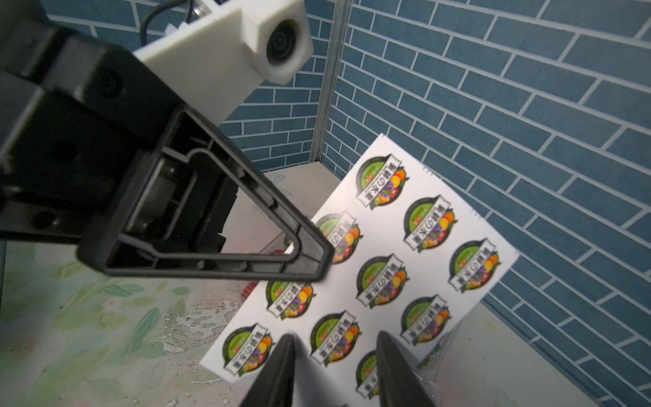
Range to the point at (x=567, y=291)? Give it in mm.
around 434 mm

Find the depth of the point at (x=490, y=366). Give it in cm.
around 43.0 cm

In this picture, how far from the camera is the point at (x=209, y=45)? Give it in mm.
around 105 mm

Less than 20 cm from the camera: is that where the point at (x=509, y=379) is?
no

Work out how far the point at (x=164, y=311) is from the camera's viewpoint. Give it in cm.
around 36.6 cm

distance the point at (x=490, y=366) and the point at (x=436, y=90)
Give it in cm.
around 53.5 cm

